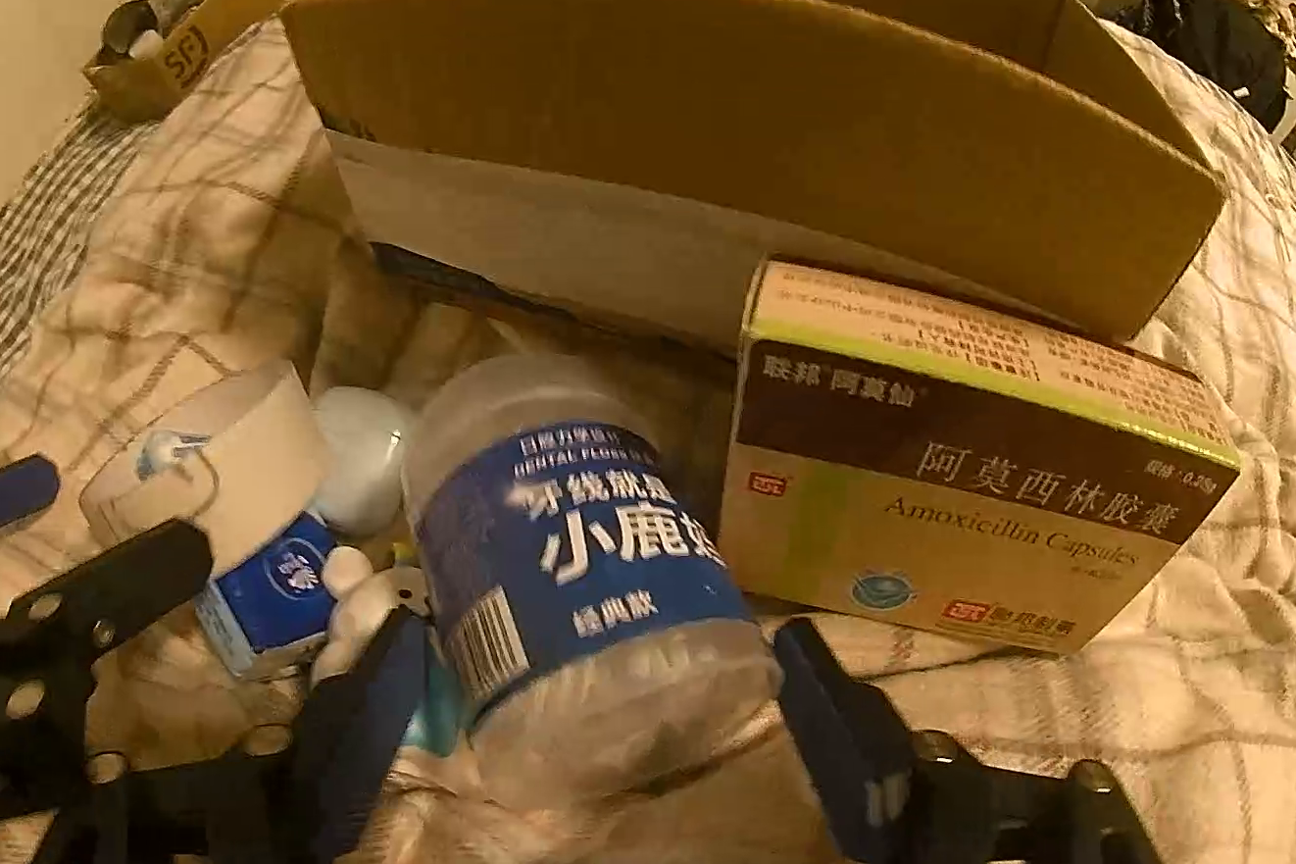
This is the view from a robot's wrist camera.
Question: Give your best guess for how wide the blue label at (x=555, y=546) is.
Answer: To fit around the blue label at (x=555, y=546), the fingers should spread 49 millimetres.

Question: What's the length of the vector from the blue label at (x=555, y=546) to the cardboard box at (x=947, y=466)?
Answer: The 3D distance between the blue label at (x=555, y=546) and the cardboard box at (x=947, y=466) comes to 69 millimetres.

Question: What's the range from the camera to the cardboard box at (x=947, y=466)?
Answer: The cardboard box at (x=947, y=466) lies at roughly 93 millimetres from the camera.

